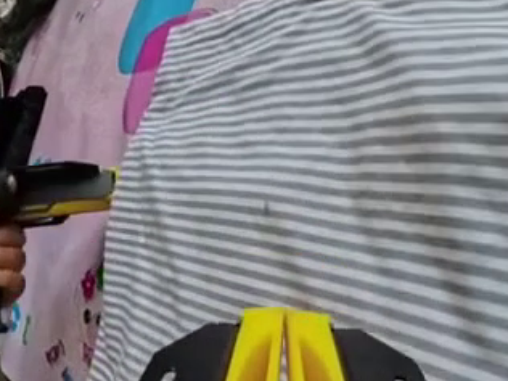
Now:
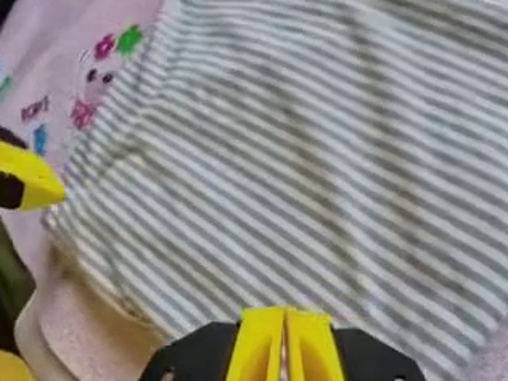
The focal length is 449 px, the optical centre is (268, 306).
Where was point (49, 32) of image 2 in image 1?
[44, 273]
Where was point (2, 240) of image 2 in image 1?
out of view
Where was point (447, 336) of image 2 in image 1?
out of view
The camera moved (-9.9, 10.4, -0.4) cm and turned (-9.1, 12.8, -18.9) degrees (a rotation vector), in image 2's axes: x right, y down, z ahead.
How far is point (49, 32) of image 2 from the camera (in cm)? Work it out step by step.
Same point in image 1: (44, 273)
Lens distortion: too large to triangulate
Depth ≈ 49.4 cm
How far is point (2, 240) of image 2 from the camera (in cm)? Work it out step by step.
Same point in image 1: out of view, so can't triangulate
Depth ≈ 45.5 cm
